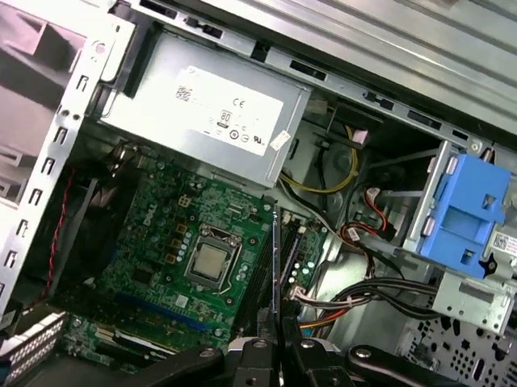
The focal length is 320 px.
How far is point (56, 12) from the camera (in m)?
0.373
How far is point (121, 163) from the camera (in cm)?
31.4
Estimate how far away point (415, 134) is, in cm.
24.7
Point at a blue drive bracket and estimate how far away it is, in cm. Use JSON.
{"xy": [469, 195], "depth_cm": 22.9}
